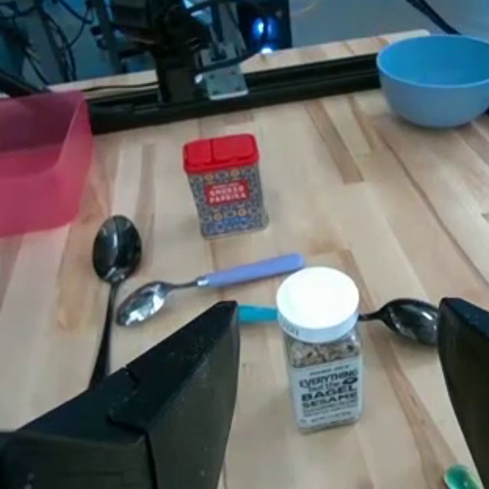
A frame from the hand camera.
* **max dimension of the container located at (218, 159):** 89mm.
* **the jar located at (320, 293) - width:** 41mm.
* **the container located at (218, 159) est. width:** 59mm.
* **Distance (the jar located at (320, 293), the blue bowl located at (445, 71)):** 468mm.
